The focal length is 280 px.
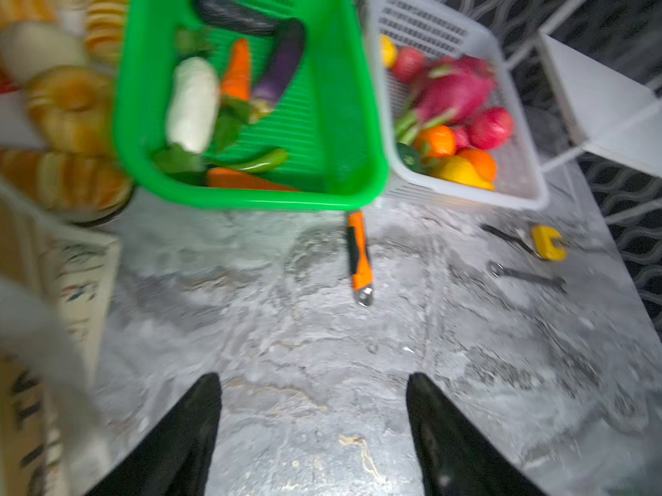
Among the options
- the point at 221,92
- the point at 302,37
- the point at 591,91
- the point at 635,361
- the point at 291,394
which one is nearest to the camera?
the point at 291,394

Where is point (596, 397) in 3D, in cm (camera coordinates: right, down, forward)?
(41.1, 21.6, 47.1)

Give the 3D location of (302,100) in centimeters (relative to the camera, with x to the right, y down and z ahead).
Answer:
(-4.4, -21.0, 40.8)

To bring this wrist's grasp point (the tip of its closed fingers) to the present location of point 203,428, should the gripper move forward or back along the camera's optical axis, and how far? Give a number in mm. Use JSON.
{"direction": "back", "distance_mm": 20}

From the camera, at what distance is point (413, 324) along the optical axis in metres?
0.382

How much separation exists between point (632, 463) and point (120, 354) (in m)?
0.702

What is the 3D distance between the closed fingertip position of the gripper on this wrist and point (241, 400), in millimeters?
221

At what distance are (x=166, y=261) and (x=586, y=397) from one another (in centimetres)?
62.6

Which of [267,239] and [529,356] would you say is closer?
[267,239]

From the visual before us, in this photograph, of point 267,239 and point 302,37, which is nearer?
point 267,239

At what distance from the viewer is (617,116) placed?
432 mm

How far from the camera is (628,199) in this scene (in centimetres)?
66.2

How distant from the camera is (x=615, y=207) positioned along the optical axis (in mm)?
683

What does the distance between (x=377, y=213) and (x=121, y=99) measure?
12.57 inches

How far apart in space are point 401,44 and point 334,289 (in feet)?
1.449

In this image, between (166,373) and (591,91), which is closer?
(166,373)

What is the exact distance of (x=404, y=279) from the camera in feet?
1.304

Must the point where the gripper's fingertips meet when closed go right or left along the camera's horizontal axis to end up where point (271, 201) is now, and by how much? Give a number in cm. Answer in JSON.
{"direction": "left", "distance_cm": 4.8}

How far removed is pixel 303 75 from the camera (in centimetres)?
42.1

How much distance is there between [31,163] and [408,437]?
45.6cm

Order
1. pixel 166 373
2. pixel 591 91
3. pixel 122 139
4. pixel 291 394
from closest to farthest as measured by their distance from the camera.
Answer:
pixel 122 139 < pixel 166 373 < pixel 291 394 < pixel 591 91

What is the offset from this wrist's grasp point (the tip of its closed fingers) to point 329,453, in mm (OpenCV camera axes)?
(3, 150, 200)

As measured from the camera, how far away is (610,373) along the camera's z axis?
1.646ft

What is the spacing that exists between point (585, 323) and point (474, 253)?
0.802ft

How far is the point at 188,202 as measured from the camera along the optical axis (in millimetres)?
221

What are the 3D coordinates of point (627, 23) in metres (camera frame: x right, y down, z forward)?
(0.590, -0.420, 0.566)

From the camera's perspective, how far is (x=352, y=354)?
336 mm
